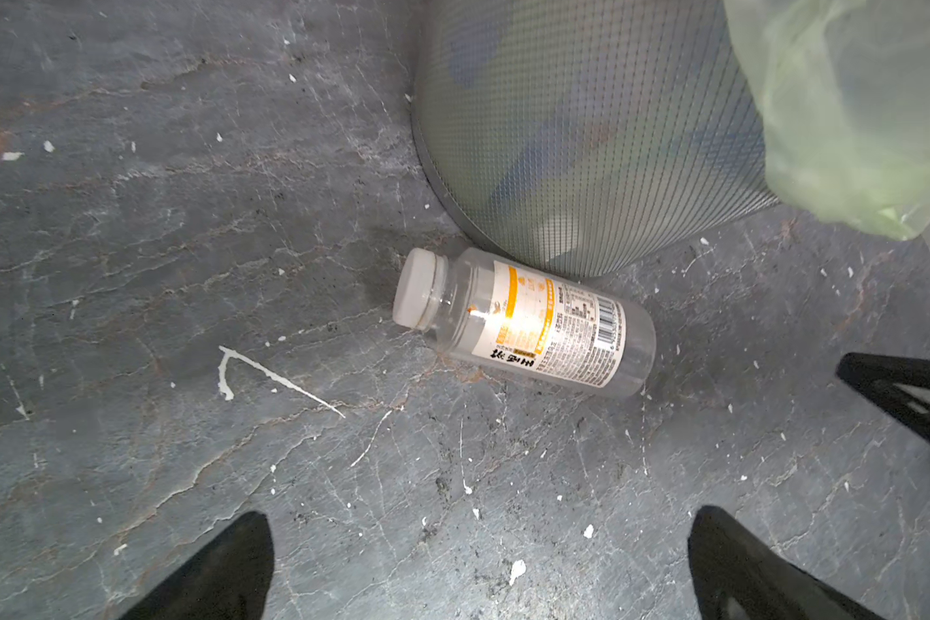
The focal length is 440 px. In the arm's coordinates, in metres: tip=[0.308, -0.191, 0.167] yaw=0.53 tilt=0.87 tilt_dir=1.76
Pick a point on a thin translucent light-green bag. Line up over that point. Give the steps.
Thin translucent light-green bag: at (922, 38)
Going straight down, the gripper lands at: (369, 492)
Gap right in the picture ~ 0.078 m
Gap up in the picture ~ 0.096 m
Picture right, in the arm's axes = (cos(yaw), sin(yaw)) = (cos(0.53), sin(0.53)) = (0.863, 0.506)
Picture up, in the arm's axes = (-sin(yaw), cos(yaw)) = (-0.506, 0.863)
Move = gap right * picture right + gap up * picture up = 0.078 * (0.863, 0.506) + 0.096 * (-0.506, 0.863) = (0.019, 0.122) m
Target = tip + move = (0.308, -0.191) + (0.019, 0.122) = (0.327, -0.069) m
Distance to move = sqrt(0.019**2 + 0.122**2) = 0.123 m
Lined up already (within 0.02 m)? 0.123 >= 0.02, so no
